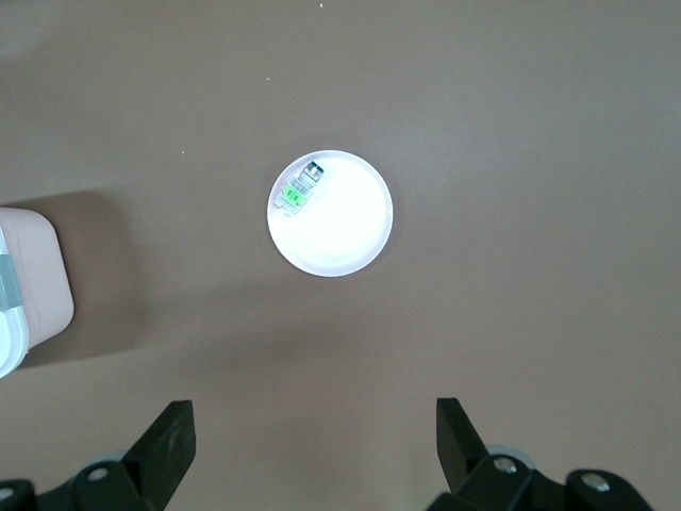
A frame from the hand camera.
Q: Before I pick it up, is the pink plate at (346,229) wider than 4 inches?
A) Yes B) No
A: A
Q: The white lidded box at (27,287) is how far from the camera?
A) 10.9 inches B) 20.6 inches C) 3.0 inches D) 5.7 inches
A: B
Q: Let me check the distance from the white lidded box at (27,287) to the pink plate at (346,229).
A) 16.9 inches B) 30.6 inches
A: A
